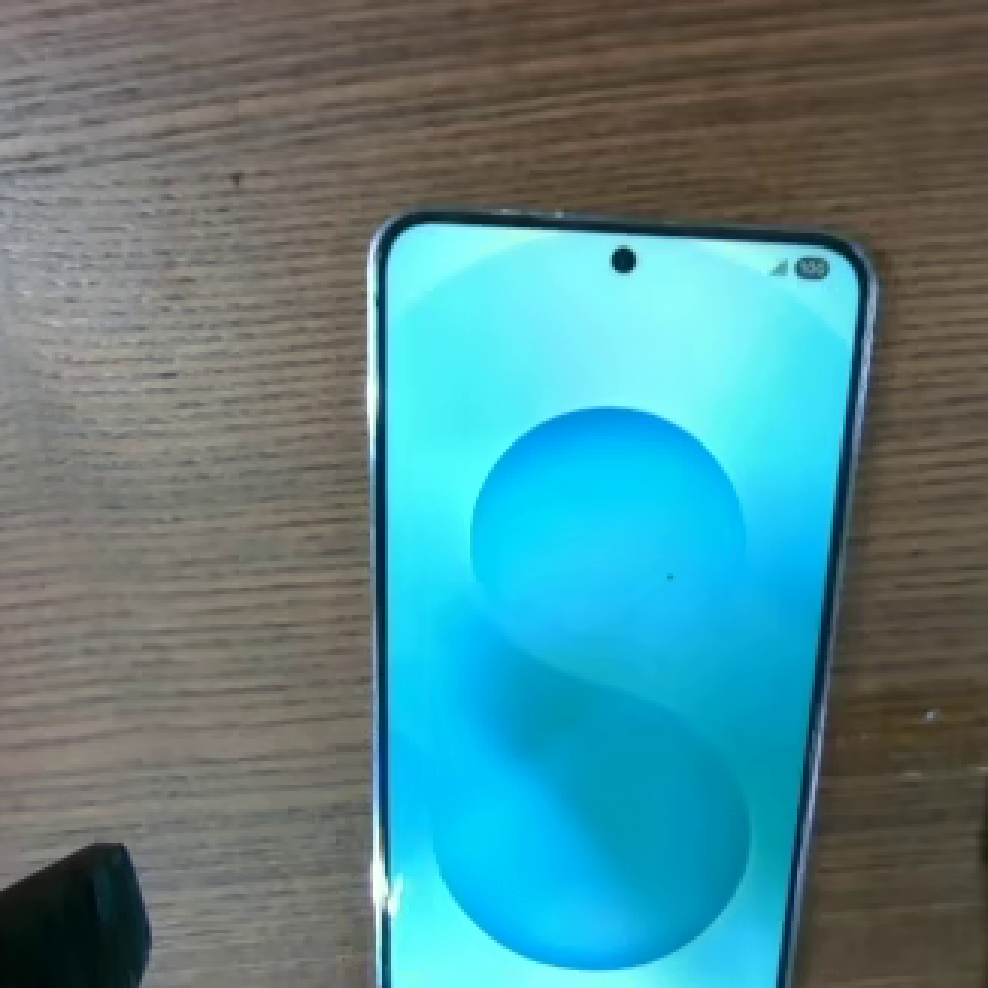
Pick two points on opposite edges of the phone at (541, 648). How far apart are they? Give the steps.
True size ≈ 7.0 cm
Opposite edges: (376, 641), (824, 660)
Size in pixels = √((824 − 376)² + (660 − 641)²) = 448 px
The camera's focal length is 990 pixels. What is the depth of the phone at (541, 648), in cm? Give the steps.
Depth = focal length × true size ÷ size in pixels = 990 × 7.0 ÷ 448 = 15.5 cm
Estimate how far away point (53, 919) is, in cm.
8.0
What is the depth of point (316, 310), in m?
0.148
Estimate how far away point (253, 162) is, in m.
0.142
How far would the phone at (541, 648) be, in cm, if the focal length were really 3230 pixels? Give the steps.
Depth = focal length × true size ÷ size in pixels = 3230 × 7.0 ÷ 448 = 50.5 cm
